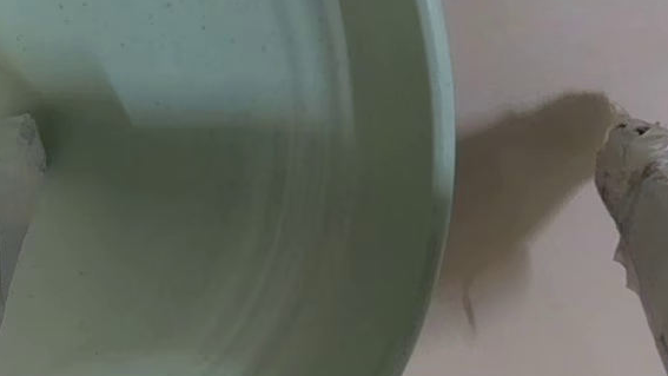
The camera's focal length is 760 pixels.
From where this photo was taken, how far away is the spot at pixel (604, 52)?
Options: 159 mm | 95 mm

159 mm

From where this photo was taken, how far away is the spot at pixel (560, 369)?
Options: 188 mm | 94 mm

188 mm

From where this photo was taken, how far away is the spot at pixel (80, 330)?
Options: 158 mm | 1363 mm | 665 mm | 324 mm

158 mm

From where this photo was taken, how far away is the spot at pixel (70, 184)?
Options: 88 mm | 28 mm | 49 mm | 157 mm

157 mm

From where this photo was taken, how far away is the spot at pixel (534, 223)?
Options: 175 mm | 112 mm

175 mm

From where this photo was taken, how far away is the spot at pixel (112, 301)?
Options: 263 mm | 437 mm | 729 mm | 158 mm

158 mm

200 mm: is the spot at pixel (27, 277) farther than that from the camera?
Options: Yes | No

No

